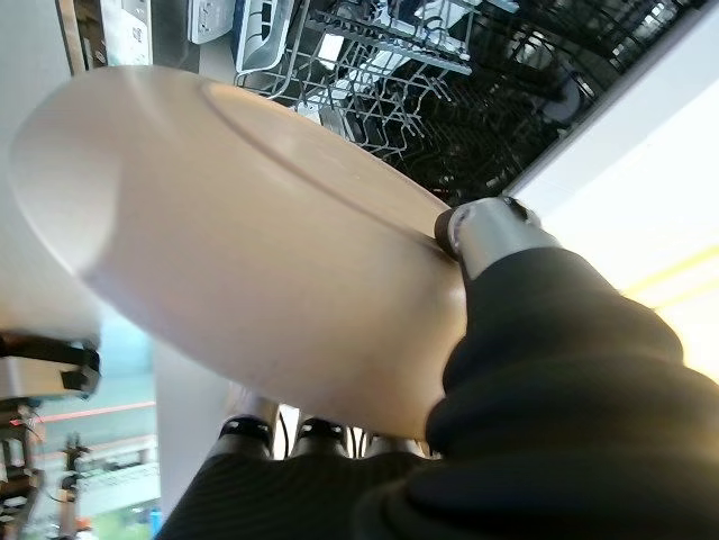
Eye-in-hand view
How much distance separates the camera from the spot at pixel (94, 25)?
0.300 metres
